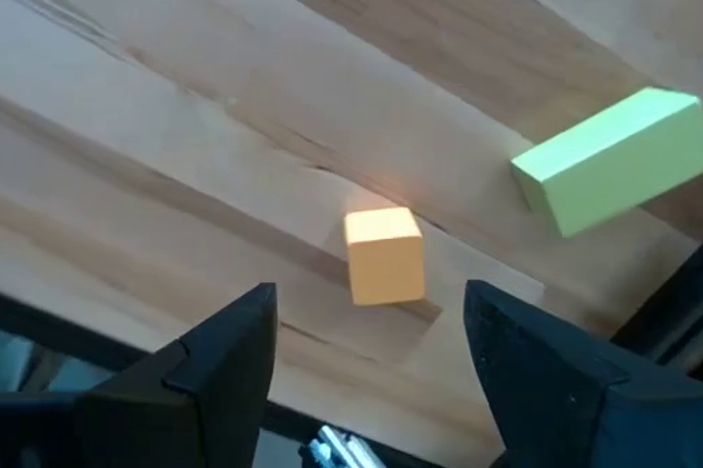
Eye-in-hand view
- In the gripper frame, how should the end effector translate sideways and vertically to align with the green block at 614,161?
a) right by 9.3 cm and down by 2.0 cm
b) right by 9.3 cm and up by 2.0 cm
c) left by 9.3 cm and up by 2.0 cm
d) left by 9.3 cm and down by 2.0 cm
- b
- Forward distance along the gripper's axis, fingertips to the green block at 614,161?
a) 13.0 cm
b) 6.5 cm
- b
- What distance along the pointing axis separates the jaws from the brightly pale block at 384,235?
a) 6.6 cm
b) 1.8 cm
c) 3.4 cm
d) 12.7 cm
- a
